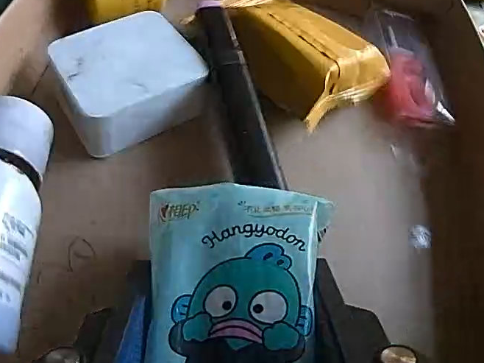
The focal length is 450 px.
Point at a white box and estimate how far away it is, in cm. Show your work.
Pixel: (125, 79)
Opposite edges: (62, 109), (191, 46)
Apparent size = sqrt((191 - 62)**2 + (109 - 46)**2) = 144 px
True size ~ 5.2 cm
Depth = focal length * true size / apparent size = 450 * 5.2 / 144 = 16.2 cm
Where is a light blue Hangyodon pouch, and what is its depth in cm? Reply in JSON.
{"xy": [235, 321], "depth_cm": 9.1}
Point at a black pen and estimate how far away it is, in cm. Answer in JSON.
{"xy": [243, 116], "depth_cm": 15.1}
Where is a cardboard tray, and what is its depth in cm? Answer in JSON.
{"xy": [482, 116], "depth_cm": 18.0}
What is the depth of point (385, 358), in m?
0.076
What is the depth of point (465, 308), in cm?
14.9
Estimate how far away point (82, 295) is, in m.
0.130
